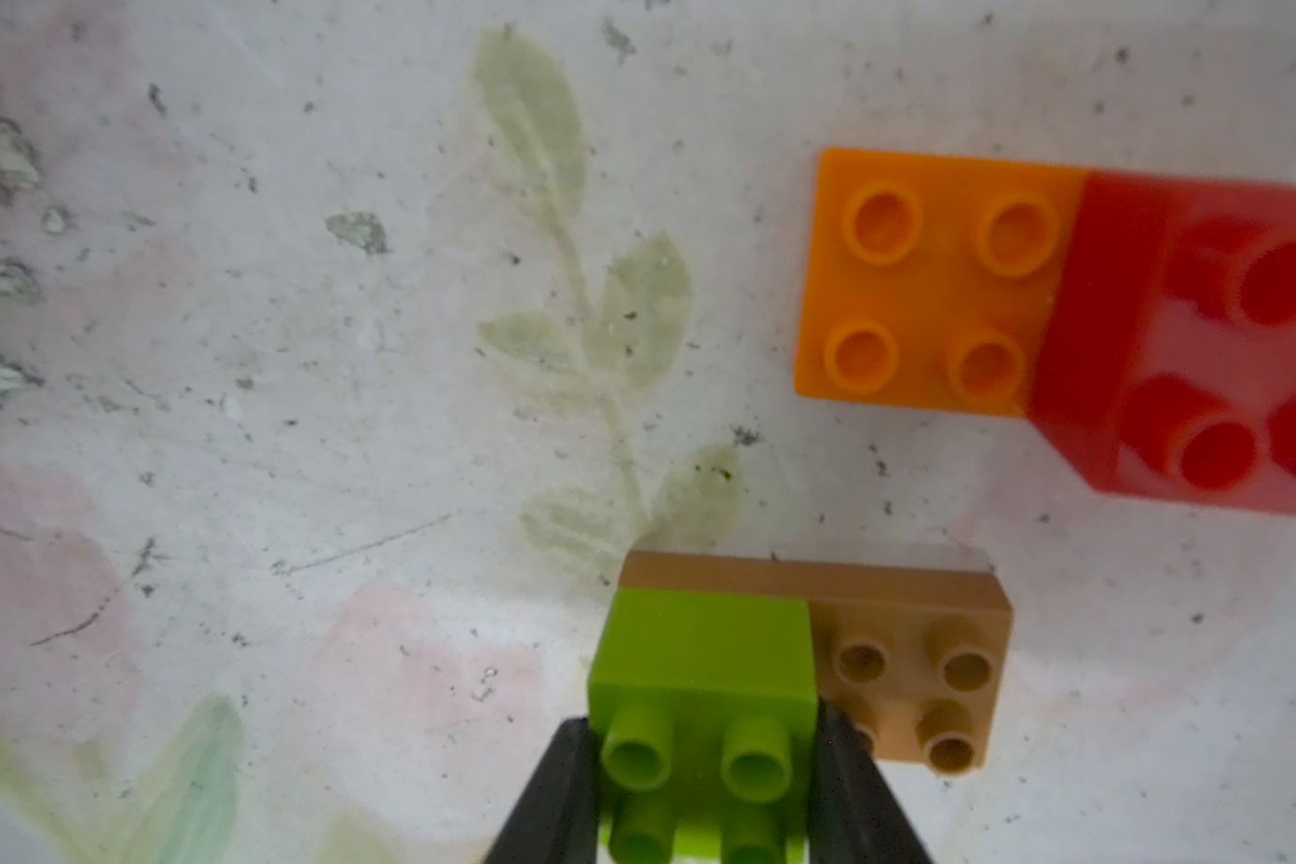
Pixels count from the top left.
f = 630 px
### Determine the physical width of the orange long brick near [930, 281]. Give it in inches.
1.2in

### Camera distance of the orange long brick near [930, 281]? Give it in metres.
0.081m

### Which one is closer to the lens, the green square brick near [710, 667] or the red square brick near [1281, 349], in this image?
the red square brick

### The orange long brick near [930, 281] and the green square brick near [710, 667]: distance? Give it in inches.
2.3in

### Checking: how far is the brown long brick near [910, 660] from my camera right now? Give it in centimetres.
10.2cm

